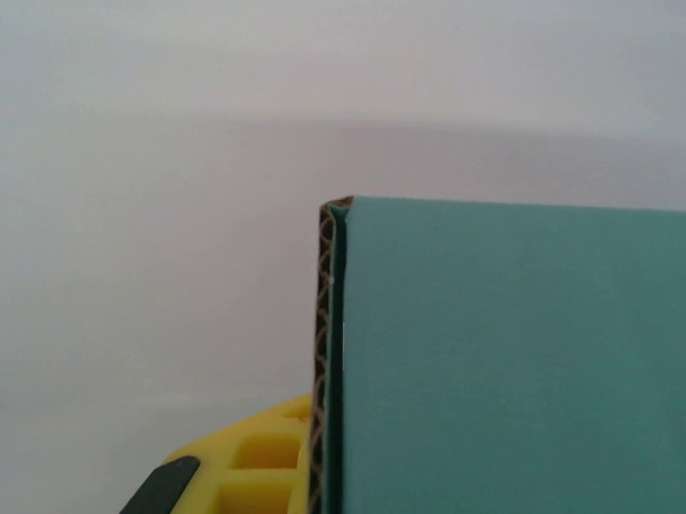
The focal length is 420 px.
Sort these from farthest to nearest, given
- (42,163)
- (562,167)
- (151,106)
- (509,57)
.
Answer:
(509,57) > (562,167) > (151,106) > (42,163)

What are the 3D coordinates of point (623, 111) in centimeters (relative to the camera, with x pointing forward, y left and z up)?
(31.3, -21.3, 10.9)

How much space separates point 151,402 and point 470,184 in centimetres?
20.7

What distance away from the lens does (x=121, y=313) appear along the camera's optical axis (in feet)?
0.617

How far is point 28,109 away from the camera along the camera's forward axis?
218 mm

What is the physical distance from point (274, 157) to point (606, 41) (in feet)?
0.999

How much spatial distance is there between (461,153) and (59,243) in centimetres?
22.7

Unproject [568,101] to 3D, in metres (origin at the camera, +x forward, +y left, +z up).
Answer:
(0.305, -0.168, 0.114)

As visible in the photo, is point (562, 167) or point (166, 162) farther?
point (562, 167)

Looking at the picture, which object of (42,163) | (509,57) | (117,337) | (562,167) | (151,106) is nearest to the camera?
(117,337)

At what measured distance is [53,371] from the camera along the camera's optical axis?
174 millimetres

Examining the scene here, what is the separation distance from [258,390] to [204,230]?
83mm

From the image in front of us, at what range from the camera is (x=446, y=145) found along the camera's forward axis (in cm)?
26.5

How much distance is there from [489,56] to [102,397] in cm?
32.3

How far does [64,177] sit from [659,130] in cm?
39.6

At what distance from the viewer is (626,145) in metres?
0.299

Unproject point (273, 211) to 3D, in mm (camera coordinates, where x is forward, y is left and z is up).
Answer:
(223, 35, 24)

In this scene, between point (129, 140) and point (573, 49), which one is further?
point (573, 49)

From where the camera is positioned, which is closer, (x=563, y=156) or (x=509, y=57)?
(x=563, y=156)

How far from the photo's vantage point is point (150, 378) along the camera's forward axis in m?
0.180

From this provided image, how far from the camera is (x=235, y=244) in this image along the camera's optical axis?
0.693 ft

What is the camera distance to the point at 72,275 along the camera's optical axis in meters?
0.190

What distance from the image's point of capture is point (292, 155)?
239mm
